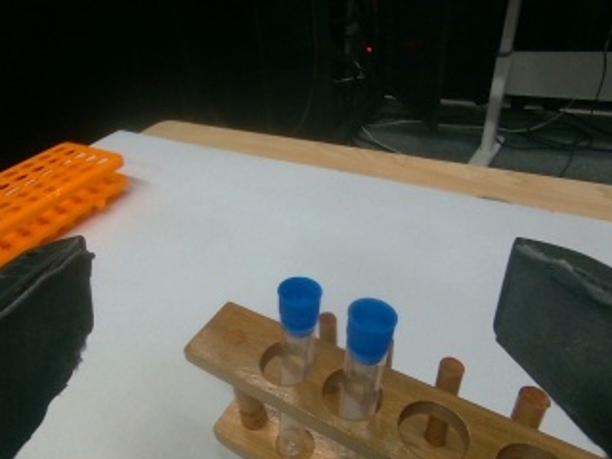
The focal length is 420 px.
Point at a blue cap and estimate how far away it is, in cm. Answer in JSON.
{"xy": [299, 291], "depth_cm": 15.3}
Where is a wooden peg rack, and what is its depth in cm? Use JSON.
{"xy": [232, 349], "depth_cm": 18.4}
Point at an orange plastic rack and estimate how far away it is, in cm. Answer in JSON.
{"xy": [23, 205], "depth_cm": 40.7}
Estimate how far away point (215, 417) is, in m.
0.251
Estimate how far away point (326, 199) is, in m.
0.424
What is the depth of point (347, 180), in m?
0.446
